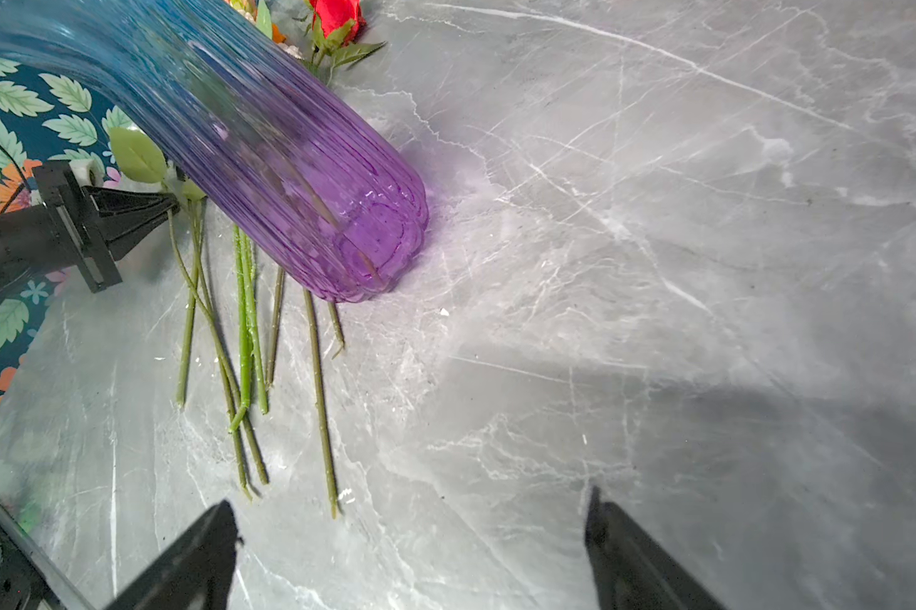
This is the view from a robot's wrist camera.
Operator: Distance of the vase near (86, 0) from the lens?
Robot: 5.9 in
Operator: The vase near (86, 0) on the left side of the tool? Write 1 for yes and 0 for no.
Robot: 1
